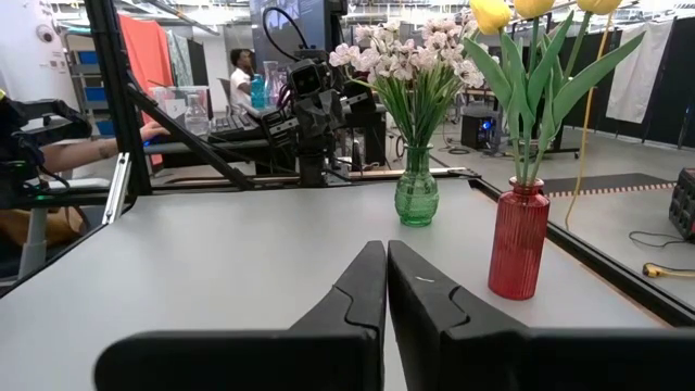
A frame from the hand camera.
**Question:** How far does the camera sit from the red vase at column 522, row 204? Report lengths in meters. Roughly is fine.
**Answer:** 0.36 m

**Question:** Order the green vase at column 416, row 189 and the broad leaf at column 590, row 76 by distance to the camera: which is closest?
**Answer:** The broad leaf

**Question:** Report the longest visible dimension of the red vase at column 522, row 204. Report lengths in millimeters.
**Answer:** 129 mm

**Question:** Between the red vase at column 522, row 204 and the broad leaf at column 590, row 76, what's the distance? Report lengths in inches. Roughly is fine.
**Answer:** 5 in

